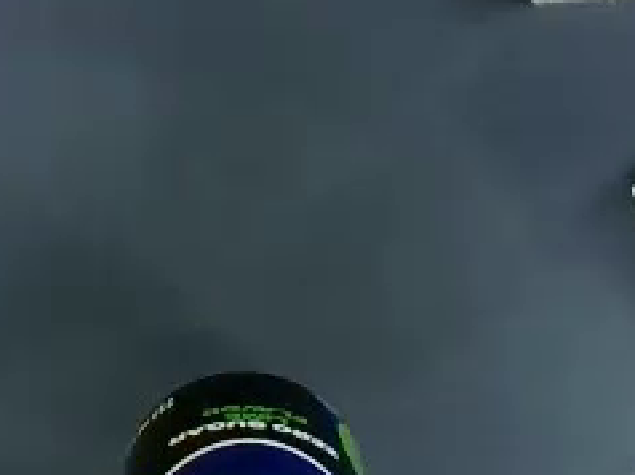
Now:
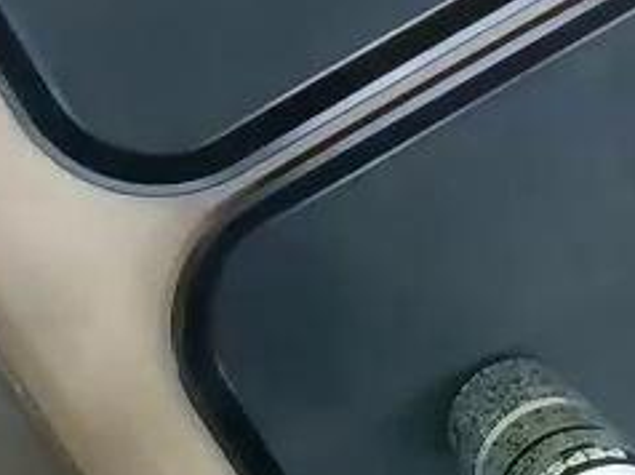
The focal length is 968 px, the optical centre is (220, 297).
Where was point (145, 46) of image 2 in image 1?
out of view
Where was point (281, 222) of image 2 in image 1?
out of view
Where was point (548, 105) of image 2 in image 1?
out of view
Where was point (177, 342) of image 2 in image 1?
out of view
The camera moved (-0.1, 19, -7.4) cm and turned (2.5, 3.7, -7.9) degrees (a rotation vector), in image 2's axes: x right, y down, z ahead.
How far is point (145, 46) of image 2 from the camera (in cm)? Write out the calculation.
Match in image 1: out of view, so can't triangulate
Depth ≈ 34.0 cm
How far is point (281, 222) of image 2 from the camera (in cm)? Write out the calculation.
Match in image 1: out of view, so can't triangulate
Depth ≈ 35.4 cm
